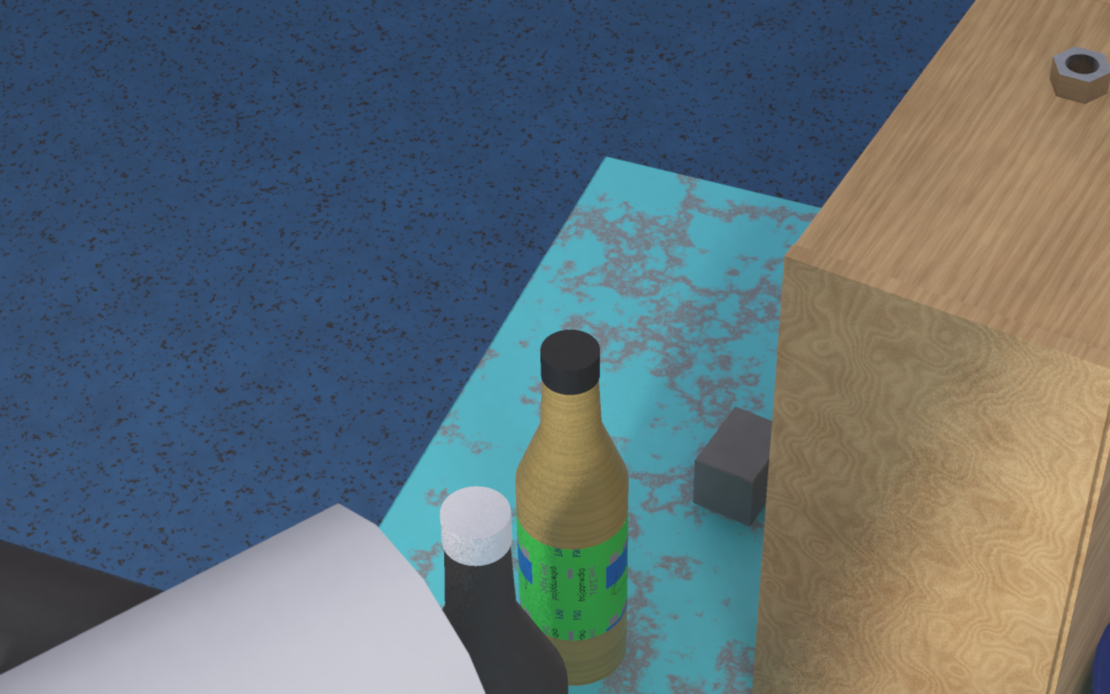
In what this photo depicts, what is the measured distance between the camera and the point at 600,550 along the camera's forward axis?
3.884ft

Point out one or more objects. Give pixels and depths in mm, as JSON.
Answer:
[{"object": "bottle", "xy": [574, 515], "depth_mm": 1161}, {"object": "block", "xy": [734, 468], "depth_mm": 1323}]

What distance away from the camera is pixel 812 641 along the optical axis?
3.880 feet

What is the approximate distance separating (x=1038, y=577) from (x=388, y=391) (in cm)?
146.7

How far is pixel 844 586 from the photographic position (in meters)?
1.14

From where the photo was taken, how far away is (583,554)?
1181mm

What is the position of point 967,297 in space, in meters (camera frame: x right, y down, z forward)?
(0.183, -0.022, 0.997)

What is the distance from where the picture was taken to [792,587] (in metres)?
1.16

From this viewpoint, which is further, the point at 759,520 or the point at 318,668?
the point at 759,520

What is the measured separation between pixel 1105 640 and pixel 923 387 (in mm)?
259

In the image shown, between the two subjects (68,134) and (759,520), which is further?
(68,134)

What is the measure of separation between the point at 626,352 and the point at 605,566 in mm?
282

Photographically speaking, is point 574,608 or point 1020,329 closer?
point 1020,329

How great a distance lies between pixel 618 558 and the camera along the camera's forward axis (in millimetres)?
1202

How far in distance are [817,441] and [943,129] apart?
16.3cm

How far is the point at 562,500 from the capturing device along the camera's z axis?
1158 mm

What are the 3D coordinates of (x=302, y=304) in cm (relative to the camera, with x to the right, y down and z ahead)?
(-29.1, -4.8, 257.7)

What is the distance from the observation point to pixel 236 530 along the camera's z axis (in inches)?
91.55
